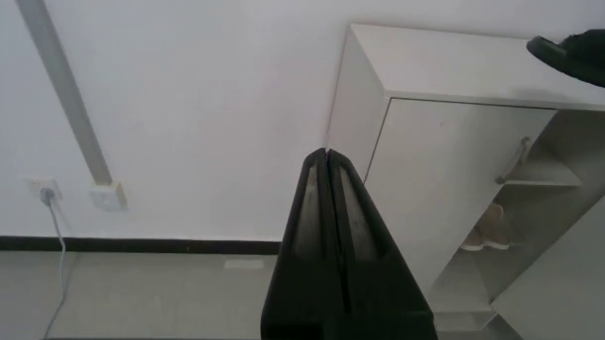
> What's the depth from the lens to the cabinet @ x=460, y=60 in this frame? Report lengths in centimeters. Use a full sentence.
The camera is separated from the cabinet @ x=460, y=60 by 52.8 cm.
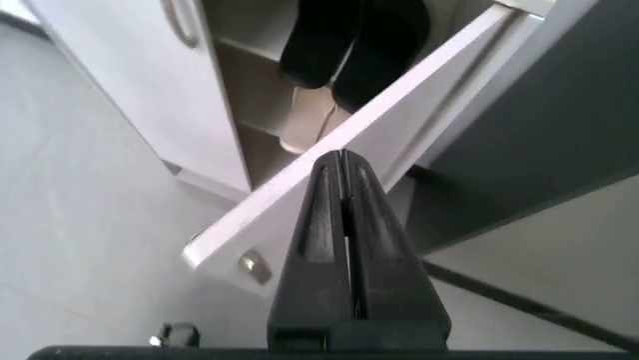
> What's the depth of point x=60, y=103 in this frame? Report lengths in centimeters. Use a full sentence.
The camera is separated from point x=60, y=103 by 106.2 cm.
